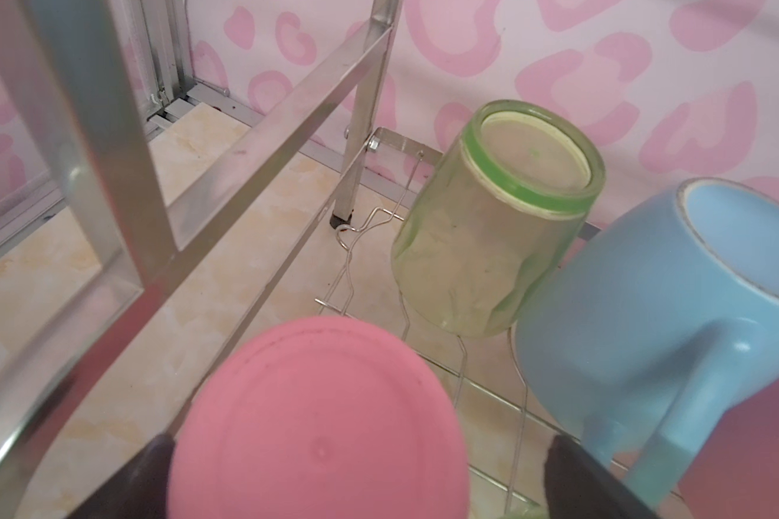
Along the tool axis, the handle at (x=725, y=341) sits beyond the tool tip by 1.4 in.
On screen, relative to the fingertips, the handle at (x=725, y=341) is higher.
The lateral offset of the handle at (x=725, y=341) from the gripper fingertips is 4.7 in to the right.
